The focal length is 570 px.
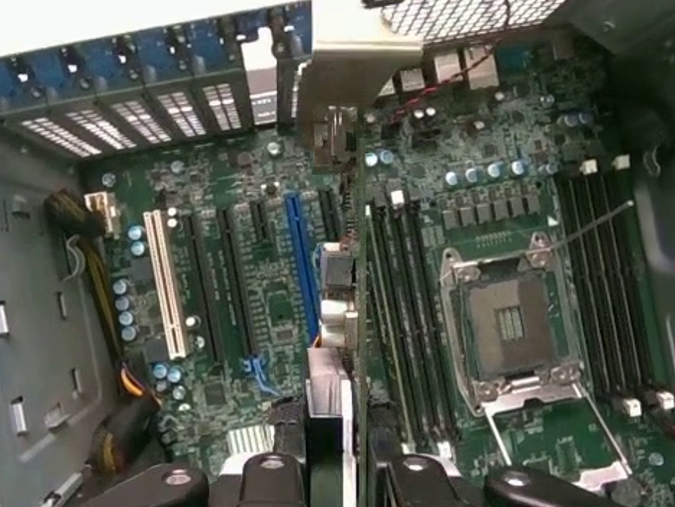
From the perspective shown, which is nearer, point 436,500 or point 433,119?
point 436,500

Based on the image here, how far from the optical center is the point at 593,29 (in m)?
0.30

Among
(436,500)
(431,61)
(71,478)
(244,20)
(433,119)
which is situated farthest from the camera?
(433,119)

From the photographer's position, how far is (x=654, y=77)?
0.32m

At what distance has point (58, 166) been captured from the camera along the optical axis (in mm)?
297

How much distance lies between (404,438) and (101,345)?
0.600ft

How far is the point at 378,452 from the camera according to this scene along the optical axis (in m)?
0.12

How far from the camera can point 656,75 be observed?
32.0cm

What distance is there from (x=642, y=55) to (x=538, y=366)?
0.18 metres

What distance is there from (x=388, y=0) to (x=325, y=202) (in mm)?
137

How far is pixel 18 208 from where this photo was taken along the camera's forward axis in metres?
0.24

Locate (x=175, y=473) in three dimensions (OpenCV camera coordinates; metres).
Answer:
(-0.029, 0.040, 0.101)

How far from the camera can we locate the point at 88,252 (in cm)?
30.3

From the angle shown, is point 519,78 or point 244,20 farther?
point 519,78

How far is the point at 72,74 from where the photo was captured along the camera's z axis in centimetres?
22.1

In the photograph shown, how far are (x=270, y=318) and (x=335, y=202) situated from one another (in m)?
0.08

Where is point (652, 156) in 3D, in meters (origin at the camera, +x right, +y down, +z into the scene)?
(0.180, -0.056, 0.336)
